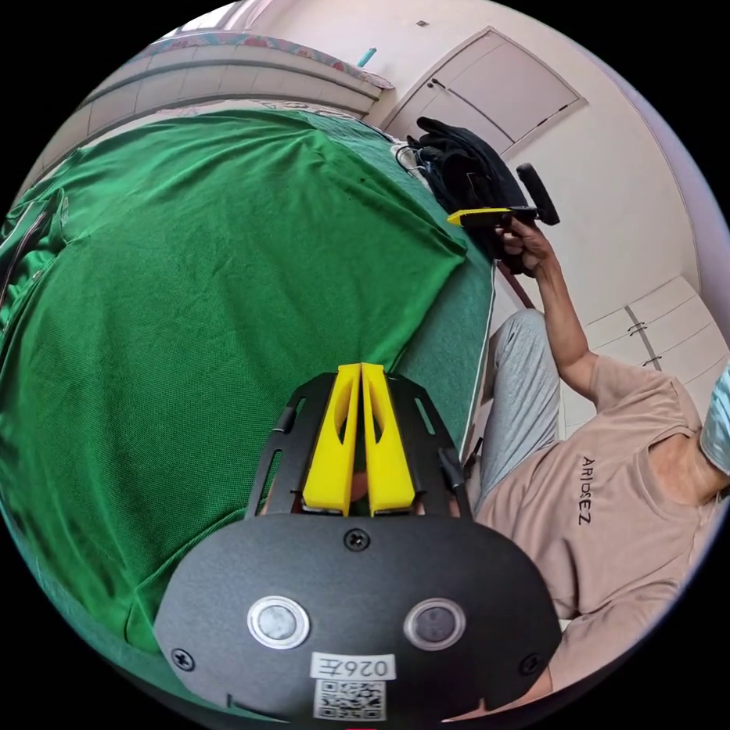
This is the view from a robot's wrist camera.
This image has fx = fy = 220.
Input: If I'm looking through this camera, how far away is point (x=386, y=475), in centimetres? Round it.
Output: 7 centimetres
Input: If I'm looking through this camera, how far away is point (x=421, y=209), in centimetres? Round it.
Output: 36 centimetres
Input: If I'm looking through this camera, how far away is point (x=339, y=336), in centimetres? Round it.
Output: 19 centimetres
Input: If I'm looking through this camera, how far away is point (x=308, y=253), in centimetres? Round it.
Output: 20 centimetres
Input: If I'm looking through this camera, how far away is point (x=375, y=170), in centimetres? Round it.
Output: 34 centimetres
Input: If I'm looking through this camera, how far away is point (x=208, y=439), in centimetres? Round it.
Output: 11 centimetres
